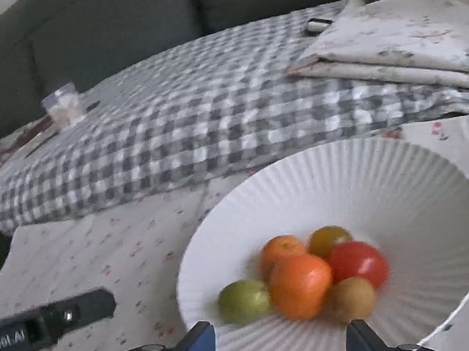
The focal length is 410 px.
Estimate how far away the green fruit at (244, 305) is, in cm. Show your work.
Real size ≈ 2.7 cm
Edges: (236, 281), (250, 322)
Size in the image = √((250 − 236)² + (322 − 281)²) = 43 px
Distance = focal length × real size / size in the image = 410 × 2.7 / 43 = 25.7 cm
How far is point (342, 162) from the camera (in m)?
0.333
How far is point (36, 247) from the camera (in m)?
0.520
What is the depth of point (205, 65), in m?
0.640
